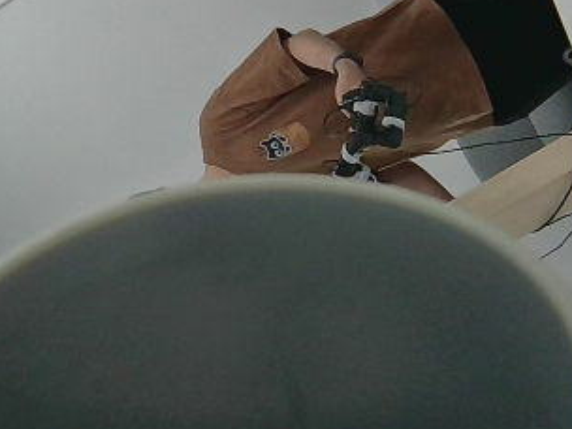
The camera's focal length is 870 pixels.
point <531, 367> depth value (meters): 0.12
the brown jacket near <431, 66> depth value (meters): 1.97
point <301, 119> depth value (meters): 2.04
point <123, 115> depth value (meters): 2.83
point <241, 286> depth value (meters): 0.14
